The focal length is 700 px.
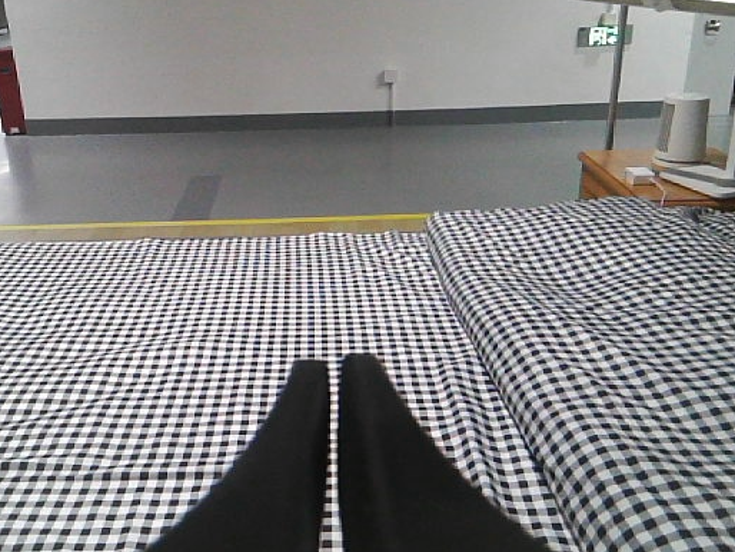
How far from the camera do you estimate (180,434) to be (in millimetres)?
861

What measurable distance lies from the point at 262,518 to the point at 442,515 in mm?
18

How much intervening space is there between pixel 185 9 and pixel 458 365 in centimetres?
369.3

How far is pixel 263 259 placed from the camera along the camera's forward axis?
1365 millimetres

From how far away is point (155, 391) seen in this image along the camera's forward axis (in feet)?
3.118

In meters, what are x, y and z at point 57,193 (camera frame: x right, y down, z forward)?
(-1.469, -0.389, 3.305)

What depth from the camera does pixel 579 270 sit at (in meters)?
1.139

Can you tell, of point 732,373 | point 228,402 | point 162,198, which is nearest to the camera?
point 732,373

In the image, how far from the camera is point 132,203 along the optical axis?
124.05 inches

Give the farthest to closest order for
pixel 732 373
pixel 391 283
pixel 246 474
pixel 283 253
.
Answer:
1. pixel 283 253
2. pixel 391 283
3. pixel 732 373
4. pixel 246 474

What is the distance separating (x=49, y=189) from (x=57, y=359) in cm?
264.1

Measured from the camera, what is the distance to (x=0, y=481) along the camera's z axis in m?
0.793

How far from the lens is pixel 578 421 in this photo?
77.7 cm

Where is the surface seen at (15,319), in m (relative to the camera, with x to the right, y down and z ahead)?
(-0.582, 0.072, 1.162)

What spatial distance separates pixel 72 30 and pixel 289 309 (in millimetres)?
3627

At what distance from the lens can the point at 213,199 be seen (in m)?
3.192

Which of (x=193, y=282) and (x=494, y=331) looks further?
(x=193, y=282)

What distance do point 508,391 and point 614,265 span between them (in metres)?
0.356

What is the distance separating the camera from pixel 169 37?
13.509 ft

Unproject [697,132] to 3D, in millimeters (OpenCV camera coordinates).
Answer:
(838, -369, 1846)

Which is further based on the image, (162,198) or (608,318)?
(162,198)

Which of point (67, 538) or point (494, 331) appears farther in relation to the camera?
point (494, 331)

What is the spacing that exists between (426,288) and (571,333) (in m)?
0.336
